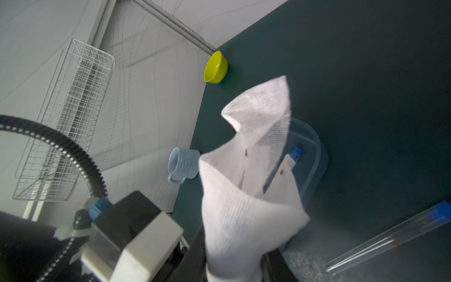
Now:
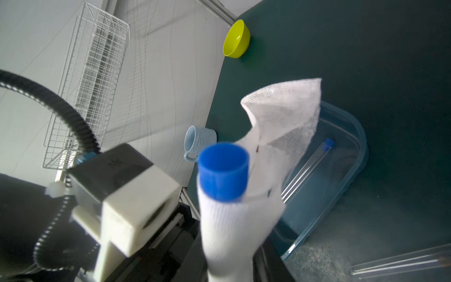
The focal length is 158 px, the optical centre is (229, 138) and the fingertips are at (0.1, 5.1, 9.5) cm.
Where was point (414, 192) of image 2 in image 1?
[365, 186]
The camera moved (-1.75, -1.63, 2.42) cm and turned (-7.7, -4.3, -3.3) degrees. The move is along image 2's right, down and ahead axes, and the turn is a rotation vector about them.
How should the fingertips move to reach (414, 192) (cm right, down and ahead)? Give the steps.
Match in image 1: (365, 186)
Lens distortion: small
Corrected for the turn = (365, 186) rotated by (7.7, 4.3, 3.3) degrees = (379, 174)
Disparity in x = 379 − 414 = -35 px
Pixels from centre = 379 − 229 = 150 px
Depth = (focal length × move right − pixels from centre × move ahead) ÷ disparity = (158 × (-1.75) − 150 × 2.42) ÷ (-35) = (-276.5 − 363) ÷ (-35) = -639.5 ÷ (-35) = 18.3 cm
Right of the camera ≈ 21.4 cm
Down from the camera ≈ 5.9 cm
Offset = (right, down, depth) − fingertips = (21.4, 5.9, 18.3) − (0.1, 5.1, 9.5) = (21.3, 0.8, 8.8) cm
Would closing now pinch that exact spot? no
